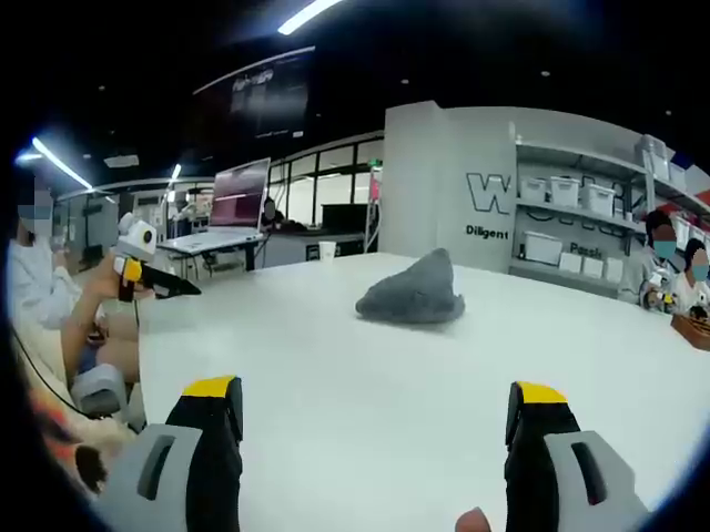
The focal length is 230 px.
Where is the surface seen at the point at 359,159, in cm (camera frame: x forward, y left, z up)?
(371.5, 12.9, 203.4)

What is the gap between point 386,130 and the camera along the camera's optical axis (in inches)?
104.79

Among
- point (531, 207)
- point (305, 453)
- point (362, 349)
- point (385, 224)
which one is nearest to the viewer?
point (305, 453)

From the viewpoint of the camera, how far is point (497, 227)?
90.85 inches

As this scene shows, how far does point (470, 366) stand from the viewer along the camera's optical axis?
293 mm

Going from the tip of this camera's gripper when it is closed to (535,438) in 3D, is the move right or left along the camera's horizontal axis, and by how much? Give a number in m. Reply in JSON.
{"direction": "right", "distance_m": 0.047}

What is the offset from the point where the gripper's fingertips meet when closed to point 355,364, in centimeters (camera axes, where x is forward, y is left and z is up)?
(17.1, 2.7, -6.2)

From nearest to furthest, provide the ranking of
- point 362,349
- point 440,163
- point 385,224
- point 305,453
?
point 305,453, point 362,349, point 440,163, point 385,224

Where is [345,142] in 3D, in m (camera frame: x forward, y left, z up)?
(3.779, 0.400, 2.445)

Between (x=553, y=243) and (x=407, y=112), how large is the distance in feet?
7.628

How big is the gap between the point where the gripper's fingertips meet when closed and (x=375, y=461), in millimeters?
102

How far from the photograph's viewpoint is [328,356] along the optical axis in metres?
0.312

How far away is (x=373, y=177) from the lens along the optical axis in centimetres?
274.9

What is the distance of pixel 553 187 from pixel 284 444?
226.1 cm

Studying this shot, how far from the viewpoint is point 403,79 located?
1919 mm

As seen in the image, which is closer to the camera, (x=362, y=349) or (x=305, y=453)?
(x=305, y=453)

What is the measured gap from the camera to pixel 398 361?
30.8 cm

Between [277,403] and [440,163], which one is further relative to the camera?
[440,163]

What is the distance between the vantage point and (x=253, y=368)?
0.261 metres

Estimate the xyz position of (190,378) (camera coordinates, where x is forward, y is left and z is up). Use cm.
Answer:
(21.0, 22.1, -12.8)

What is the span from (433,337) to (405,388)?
14.9 centimetres

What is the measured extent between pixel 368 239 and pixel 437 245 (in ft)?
2.835

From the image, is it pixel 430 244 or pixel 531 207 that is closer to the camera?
pixel 531 207

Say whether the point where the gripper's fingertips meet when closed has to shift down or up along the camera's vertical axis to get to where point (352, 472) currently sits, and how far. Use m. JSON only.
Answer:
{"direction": "down", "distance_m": 0.101}

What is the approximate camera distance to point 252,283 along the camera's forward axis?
629 millimetres

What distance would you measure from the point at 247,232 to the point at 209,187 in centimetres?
558.1

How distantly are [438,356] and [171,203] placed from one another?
623.9 centimetres
